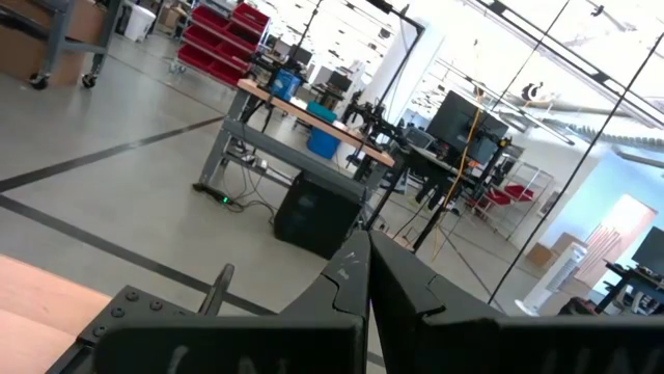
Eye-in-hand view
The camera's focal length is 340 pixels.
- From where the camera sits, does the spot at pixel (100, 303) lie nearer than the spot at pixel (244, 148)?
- Yes
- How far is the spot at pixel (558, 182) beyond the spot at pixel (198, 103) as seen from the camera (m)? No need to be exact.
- 0.9m
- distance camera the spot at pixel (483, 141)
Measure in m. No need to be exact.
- 2.6m
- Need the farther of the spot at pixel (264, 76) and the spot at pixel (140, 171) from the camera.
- The spot at pixel (264, 76)
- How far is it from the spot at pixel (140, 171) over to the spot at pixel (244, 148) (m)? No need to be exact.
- 0.8m
